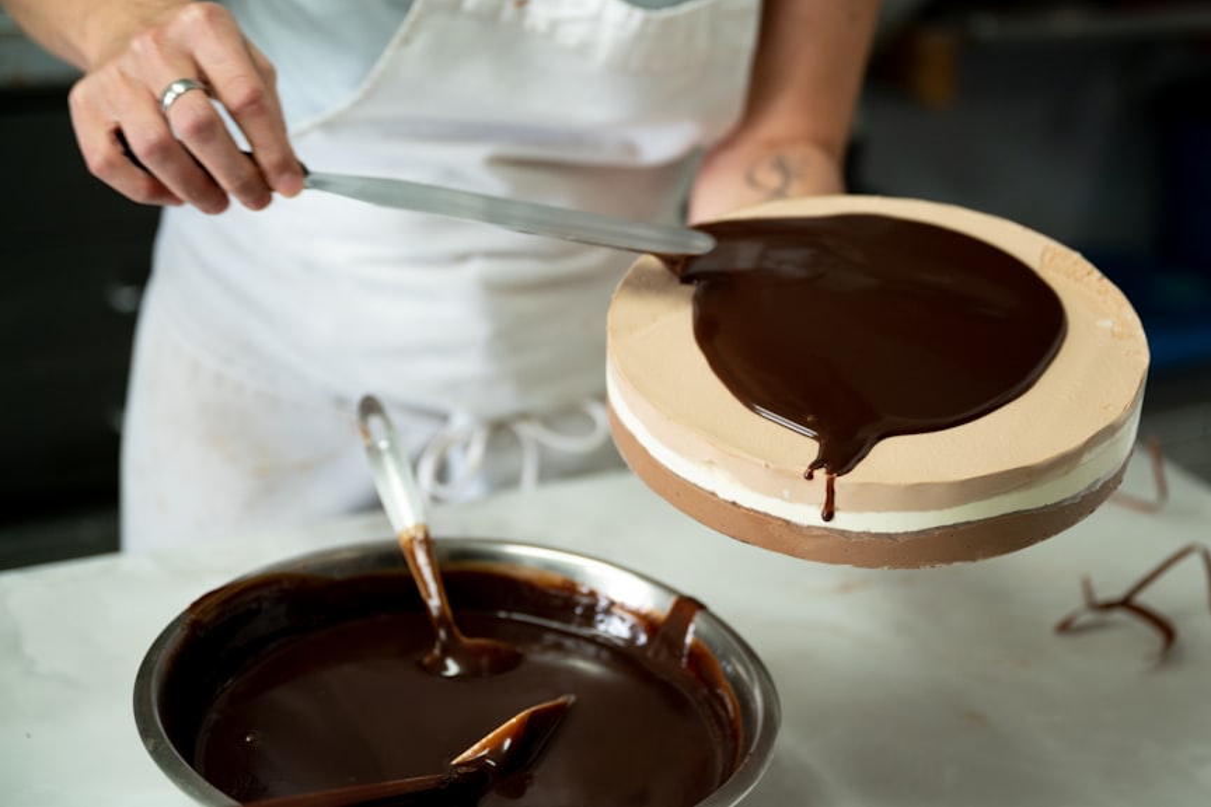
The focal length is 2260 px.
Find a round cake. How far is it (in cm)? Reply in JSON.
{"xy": [885, 465], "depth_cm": 96.8}
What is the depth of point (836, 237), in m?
1.13
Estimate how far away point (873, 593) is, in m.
1.22
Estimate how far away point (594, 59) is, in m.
1.30
